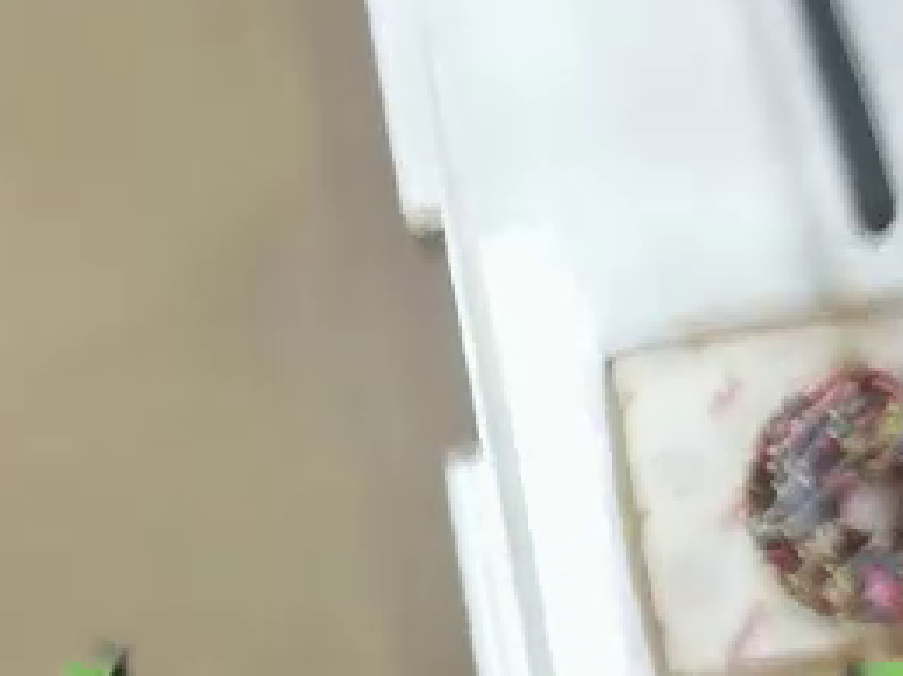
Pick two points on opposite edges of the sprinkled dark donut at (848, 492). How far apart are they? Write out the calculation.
True span ≈ 9.0 cm
Edges: (836, 374), (861, 621)
Span in the image = √((861 - 836)² + (621 - 374)²) = 248 px
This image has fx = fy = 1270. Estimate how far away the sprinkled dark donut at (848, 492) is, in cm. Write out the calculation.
Distance = focal length × true span / span in the image = 1270 × 9.0 / 248 = 46.1 cm
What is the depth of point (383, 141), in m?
0.539
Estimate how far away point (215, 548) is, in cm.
50.9
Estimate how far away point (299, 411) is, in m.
0.517
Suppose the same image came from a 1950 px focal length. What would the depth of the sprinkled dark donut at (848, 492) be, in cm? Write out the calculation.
Distance = focal length × true span / span in the image = 1950 × 9.0 / 248 = 70.8 cm
